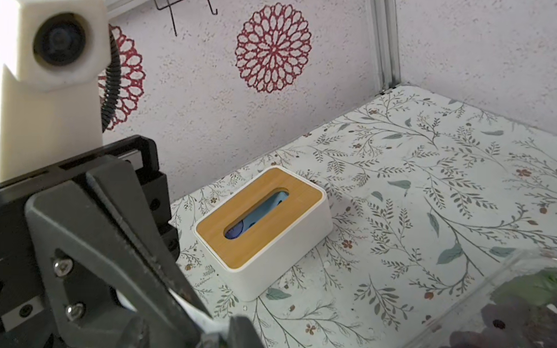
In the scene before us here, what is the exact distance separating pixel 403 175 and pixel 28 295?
568 mm

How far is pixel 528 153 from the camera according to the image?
59.6 cm

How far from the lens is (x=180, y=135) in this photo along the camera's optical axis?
71.0 centimetres

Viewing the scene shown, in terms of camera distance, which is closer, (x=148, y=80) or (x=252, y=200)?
(x=252, y=200)

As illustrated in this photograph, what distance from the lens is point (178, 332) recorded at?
0.344 feet

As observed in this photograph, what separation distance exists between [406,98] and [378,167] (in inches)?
8.12

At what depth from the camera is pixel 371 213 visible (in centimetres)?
56.8

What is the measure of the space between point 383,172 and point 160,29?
1.485 ft

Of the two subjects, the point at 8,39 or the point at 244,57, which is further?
the point at 244,57

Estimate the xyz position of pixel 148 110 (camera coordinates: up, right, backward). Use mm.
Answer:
(119, -262, -652)

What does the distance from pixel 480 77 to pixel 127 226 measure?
0.723 meters

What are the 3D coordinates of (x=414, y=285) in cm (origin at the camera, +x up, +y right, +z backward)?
(-11.9, 14.9, -47.4)

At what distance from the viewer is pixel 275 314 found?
475 mm

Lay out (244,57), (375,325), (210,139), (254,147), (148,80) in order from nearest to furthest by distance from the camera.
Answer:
(375,325), (148,80), (244,57), (210,139), (254,147)

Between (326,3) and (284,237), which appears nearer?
(284,237)

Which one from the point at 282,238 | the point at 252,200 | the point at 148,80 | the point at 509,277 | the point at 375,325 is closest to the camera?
the point at 509,277

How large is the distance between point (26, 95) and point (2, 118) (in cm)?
1.2

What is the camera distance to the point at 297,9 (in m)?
0.710

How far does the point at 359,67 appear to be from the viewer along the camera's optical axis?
0.847m

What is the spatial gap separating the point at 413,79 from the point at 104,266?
832 millimetres

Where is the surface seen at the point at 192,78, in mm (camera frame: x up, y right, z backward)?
(180, -173, -667)

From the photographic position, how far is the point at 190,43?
2.076 feet

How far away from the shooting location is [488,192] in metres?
0.557
